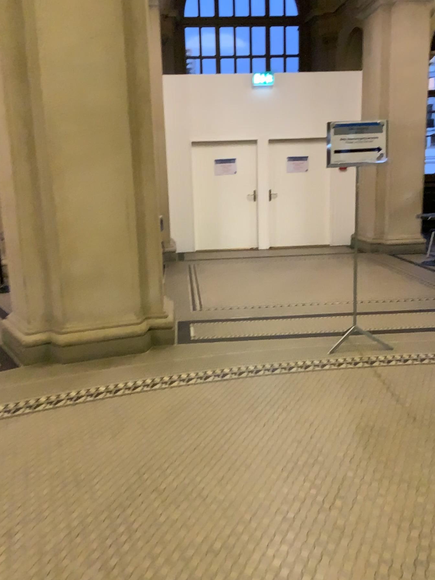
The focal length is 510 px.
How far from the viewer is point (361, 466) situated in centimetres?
246

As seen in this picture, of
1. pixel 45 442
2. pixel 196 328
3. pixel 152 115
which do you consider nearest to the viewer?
pixel 45 442

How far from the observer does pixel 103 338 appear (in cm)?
408

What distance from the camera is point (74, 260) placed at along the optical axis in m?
3.94

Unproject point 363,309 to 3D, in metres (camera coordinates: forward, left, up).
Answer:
(4.92, -1.40, -0.18)

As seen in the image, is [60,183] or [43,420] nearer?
[43,420]

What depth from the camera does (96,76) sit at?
373cm

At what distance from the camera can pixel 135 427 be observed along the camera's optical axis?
2.92 metres

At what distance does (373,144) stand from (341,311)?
1673 millimetres

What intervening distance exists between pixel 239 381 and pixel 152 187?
1745mm

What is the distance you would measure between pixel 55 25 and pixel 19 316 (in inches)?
85.4

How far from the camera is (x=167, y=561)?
6.26 feet

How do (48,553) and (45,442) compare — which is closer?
(48,553)

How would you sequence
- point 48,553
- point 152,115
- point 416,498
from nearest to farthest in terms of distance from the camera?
point 48,553 → point 416,498 → point 152,115

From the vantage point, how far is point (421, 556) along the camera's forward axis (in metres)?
1.90

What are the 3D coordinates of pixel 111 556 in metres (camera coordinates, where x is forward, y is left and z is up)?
(1.94, 0.39, -0.99)

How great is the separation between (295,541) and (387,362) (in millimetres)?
2104

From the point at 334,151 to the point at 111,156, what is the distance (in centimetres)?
168

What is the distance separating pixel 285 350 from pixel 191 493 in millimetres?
2005

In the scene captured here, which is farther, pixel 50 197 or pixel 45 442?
pixel 50 197

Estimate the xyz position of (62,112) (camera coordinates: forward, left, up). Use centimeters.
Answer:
(370, 112, 128)

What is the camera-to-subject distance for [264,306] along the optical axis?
4.97 meters

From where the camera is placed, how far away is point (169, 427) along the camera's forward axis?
291 cm
